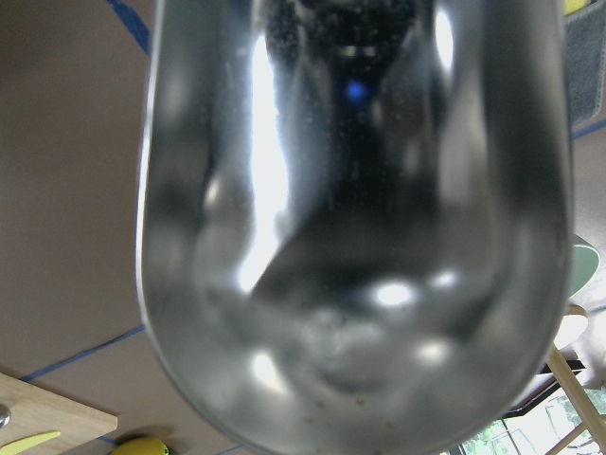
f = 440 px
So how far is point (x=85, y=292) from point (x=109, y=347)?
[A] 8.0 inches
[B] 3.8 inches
B
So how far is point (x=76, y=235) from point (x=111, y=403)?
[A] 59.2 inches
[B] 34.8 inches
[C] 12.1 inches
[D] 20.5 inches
C
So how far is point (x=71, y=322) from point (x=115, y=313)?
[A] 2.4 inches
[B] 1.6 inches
B
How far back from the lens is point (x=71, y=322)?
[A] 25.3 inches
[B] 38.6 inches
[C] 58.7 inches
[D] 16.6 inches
D
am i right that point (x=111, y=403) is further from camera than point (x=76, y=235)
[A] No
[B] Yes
B
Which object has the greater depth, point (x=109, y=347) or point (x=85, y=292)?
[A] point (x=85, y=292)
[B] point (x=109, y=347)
B
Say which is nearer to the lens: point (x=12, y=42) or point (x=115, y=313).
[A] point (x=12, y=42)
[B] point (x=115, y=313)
A
